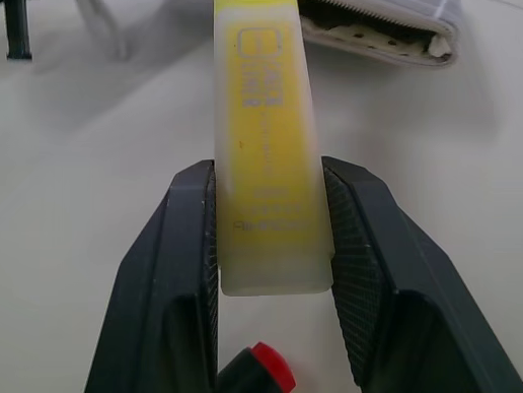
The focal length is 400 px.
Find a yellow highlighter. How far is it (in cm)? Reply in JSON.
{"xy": [273, 224], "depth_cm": 8.0}
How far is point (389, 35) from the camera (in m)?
0.180
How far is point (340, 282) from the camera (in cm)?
7.5
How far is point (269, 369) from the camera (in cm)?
11.0
